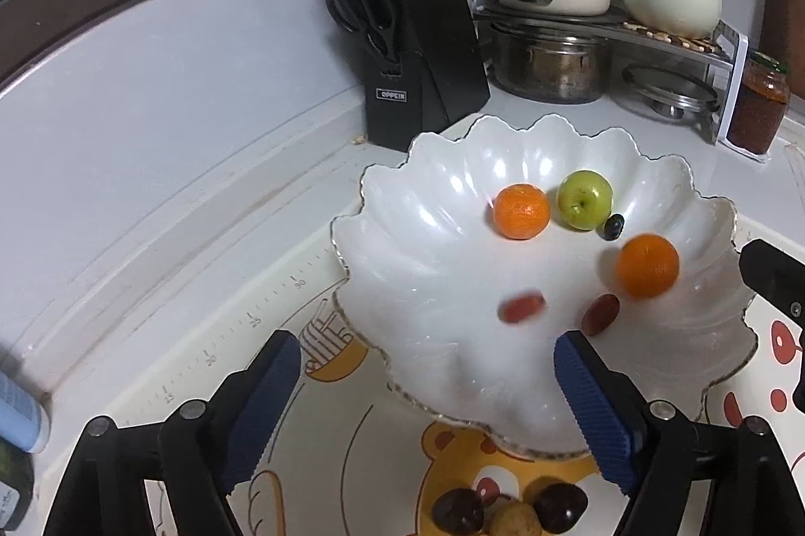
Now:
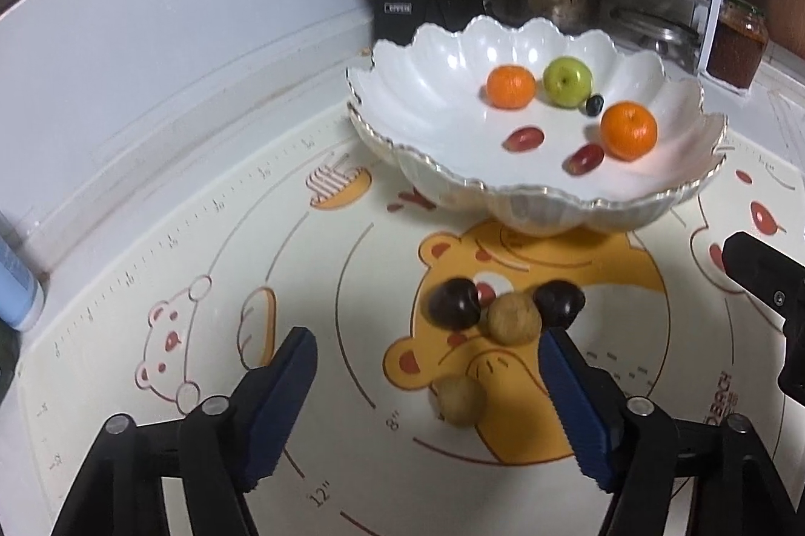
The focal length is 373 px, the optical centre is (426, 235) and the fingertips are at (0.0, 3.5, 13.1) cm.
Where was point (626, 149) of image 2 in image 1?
[645, 290]
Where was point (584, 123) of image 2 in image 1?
[601, 247]
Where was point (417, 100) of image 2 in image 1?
[414, 237]
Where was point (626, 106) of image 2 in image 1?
[648, 239]
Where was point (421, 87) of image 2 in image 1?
[419, 217]
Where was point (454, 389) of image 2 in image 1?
out of view
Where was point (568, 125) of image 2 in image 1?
[584, 257]
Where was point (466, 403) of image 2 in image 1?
out of view
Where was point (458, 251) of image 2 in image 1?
[463, 442]
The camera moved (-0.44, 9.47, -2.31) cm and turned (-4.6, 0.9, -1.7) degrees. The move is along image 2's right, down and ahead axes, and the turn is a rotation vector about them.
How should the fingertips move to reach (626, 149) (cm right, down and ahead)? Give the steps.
Match in image 1: (645, 290)
Lens distortion: too large to triangulate
Depth by eye ≈ 24.7 cm
Right of the camera ≈ 15.0 cm
Down from the camera ≈ -6.4 cm
Offset = (right, down, depth) − fingertips = (15.0, -6.4, 24.7) − (0.0, 3.5, 13.1) = (15.0, -9.9, 11.6) cm
Between the fingers? no
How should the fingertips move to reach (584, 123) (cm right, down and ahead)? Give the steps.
Match in image 1: (601, 247)
Lens distortion: too large to triangulate
Depth by eye ≈ 30.3 cm
Right of the camera ≈ 14.2 cm
Down from the camera ≈ -10.1 cm
Offset = (right, down, depth) − fingertips = (14.2, -10.1, 30.3) − (0.0, 3.5, 13.1) = (14.2, -13.6, 17.2) cm
Between the fingers? no
